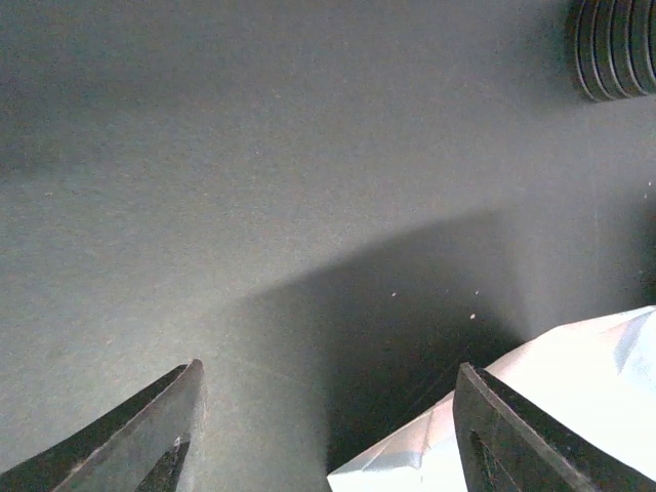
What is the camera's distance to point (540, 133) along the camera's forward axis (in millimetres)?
301

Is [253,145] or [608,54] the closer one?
[253,145]

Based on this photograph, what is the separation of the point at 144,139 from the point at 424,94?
0.157m

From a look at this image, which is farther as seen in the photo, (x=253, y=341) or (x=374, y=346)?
(x=374, y=346)

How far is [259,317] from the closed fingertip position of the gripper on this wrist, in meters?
0.110

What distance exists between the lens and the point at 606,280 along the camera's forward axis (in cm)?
39.5

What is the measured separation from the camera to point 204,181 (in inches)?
6.94

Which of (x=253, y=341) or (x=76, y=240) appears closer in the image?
(x=76, y=240)

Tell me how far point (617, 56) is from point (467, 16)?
0.126 m

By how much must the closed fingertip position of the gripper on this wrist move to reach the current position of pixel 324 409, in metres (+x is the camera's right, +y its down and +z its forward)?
(-0.003, 0.059, 0.135)

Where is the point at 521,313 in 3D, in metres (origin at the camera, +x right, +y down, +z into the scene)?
(0.155, 0.052, 0.323)

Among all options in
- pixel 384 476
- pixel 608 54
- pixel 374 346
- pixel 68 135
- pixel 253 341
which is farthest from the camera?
pixel 608 54

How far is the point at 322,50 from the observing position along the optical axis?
19.6 centimetres

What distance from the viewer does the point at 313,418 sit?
0.747ft

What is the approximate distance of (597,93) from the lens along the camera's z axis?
31.6cm

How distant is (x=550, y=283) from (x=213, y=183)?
29.5 centimetres

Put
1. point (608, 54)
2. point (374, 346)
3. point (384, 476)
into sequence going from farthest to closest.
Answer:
1. point (608, 54)
2. point (374, 346)
3. point (384, 476)

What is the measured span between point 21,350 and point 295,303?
116 millimetres

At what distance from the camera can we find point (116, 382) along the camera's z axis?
16.9 centimetres

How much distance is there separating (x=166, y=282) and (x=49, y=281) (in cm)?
4.2

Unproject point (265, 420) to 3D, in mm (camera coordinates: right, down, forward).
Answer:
(-33, 90, 211)

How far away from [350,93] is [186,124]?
0.086 m

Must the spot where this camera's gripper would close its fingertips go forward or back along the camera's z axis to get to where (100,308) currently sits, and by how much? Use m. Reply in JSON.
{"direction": "forward", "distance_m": 0.066}

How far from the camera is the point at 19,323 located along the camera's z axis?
0.486 ft

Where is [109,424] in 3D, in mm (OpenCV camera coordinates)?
(-35, 28, 63)

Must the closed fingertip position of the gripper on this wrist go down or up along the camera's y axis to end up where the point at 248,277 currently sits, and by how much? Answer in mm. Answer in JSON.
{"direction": "up", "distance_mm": 19}

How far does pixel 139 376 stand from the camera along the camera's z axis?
17.4 cm
